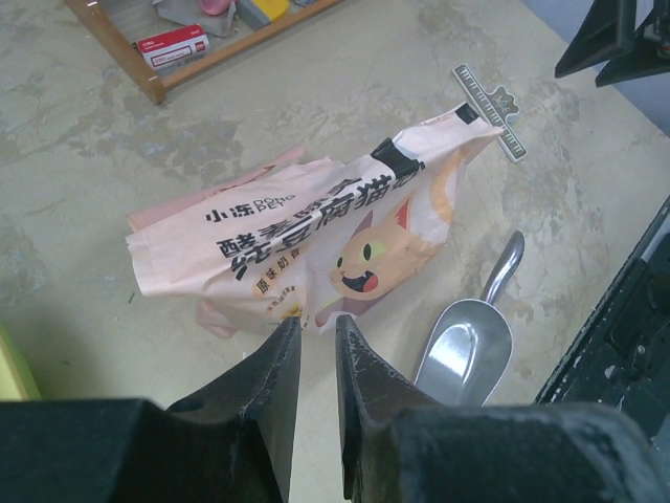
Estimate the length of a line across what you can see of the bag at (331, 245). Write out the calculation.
True span ≈ 13.0 cm
Endpoints: (306, 165), (354, 314)
Apparent span = √((354 − 306)² + (314 − 165)²) = 157 px
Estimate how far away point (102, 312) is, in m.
0.357
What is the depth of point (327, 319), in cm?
31.5
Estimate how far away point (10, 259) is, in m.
0.354
